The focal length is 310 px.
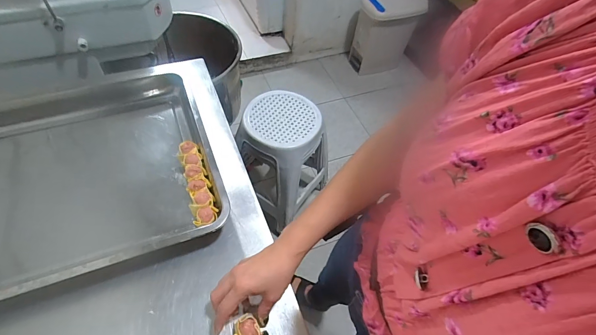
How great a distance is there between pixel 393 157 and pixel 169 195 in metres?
0.374

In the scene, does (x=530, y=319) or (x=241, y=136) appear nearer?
(x=530, y=319)

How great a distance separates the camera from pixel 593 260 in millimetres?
148

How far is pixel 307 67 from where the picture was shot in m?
1.990

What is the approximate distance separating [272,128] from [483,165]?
2.944 feet

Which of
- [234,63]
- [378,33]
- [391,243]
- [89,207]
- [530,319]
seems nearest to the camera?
[530,319]

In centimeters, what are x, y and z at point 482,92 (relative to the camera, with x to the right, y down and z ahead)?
(12.2, -5.0, 21.4)

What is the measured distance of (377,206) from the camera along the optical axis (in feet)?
1.391

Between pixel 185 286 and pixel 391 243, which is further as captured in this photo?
pixel 185 286

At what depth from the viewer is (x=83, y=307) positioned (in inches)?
16.06

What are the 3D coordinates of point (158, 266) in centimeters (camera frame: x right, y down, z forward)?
(-21.5, 15.1, 46.1)

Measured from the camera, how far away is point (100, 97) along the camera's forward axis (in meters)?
0.618

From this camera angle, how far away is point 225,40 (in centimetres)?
124.0

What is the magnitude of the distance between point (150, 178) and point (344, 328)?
3.058 feet

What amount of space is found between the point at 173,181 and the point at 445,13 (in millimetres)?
1818

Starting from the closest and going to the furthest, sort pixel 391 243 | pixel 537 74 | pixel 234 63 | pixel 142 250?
pixel 537 74, pixel 391 243, pixel 142 250, pixel 234 63

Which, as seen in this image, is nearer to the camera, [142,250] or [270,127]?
[142,250]

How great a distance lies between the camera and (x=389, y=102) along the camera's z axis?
1.835 meters

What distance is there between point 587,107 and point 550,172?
3.4 centimetres

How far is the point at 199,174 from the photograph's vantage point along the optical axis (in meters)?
0.527

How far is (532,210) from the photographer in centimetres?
16.6

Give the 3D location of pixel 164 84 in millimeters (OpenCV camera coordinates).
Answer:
(-288, -177, 646)

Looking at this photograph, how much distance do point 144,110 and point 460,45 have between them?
0.598 metres
